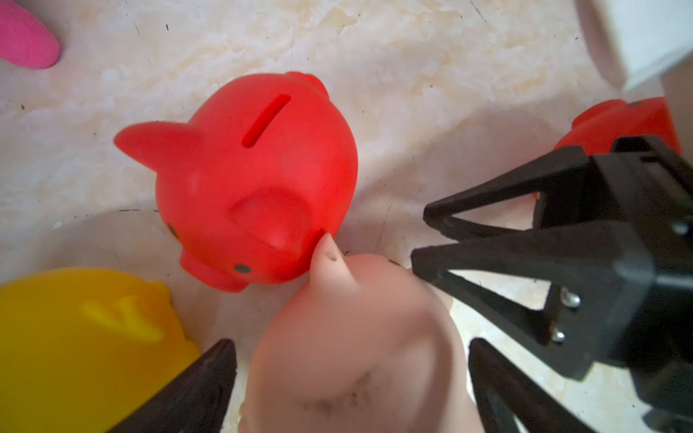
Q: From the fingertips, how far forward (along the gripper axis) is the red pig @ <263, 179>?
[A] 14.8cm
[B] 5.7cm
[C] 9.2cm
[D] 3.6cm
A: [D] 3.6cm
Q: camera to the yellow pig @ <86, 337> distance pls
[A] 9.8cm
[B] 2.6cm
[C] 5.0cm
[D] 1.3cm
A: [A] 9.8cm
Q: Relative to the gripper's current aim, how far over and up or down is the red pig @ <263, 179>?
[A] 3.6cm to the left, then 5.4cm up
[B] 3.6cm to the left, then 5.4cm down
[C] 3.6cm to the right, then 5.4cm down
[D] 3.6cm to the right, then 5.4cm up
A: [A] 3.6cm to the left, then 5.4cm up
Q: Give the horizontal offset in the image from the fingertips to the yellow pig @ <86, 337>.
[A] 10.7cm to the right
[B] 10.7cm to the left
A: [B] 10.7cm to the left
